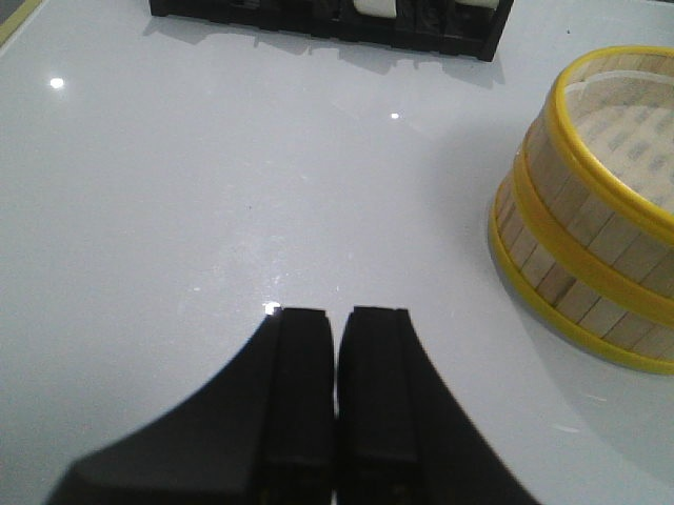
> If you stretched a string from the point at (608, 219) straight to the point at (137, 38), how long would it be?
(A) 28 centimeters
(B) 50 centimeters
B
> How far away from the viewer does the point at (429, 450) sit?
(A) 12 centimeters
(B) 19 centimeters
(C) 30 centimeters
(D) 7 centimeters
D
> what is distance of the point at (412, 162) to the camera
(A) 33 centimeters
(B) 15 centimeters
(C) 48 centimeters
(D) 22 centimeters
C
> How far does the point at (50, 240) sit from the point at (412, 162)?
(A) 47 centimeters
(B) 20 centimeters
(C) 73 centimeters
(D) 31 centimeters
D
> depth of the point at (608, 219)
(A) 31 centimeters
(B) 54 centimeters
A
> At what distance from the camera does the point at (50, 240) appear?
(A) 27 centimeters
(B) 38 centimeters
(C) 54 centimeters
B
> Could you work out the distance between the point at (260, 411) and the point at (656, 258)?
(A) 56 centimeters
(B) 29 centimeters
B
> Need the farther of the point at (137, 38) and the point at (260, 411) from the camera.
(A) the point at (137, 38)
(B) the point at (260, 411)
A
